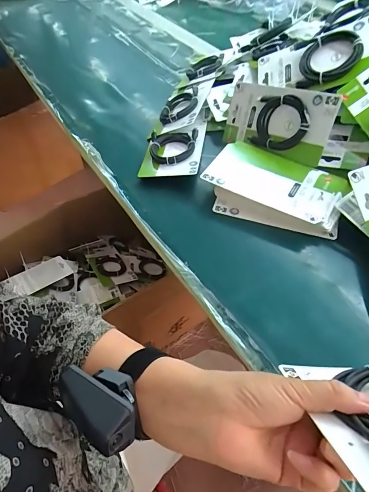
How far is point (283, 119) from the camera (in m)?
0.510
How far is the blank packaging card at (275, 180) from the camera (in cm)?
49.0
